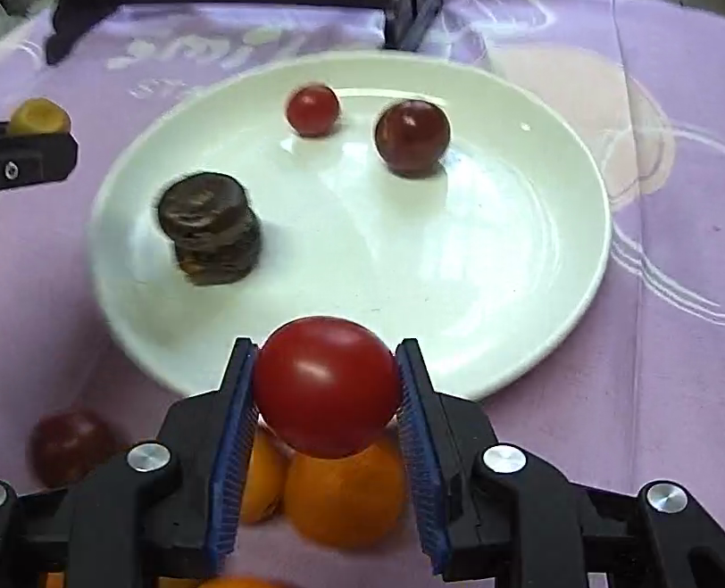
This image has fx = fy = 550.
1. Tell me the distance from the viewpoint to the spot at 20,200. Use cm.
The range from the camera to the spot at 20,200 is 31.4 cm.
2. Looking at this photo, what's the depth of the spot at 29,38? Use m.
The camera sees the spot at 29,38 at a depth of 0.459 m.
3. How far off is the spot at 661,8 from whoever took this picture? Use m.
The spot at 661,8 has a depth from the camera of 0.391 m.
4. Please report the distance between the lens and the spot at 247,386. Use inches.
Looking through the camera, the spot at 247,386 is about 4.2 in away.
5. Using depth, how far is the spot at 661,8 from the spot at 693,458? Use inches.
Taking depth into account, the spot at 661,8 and the spot at 693,458 are 15.7 in apart.
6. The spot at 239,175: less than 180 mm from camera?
no
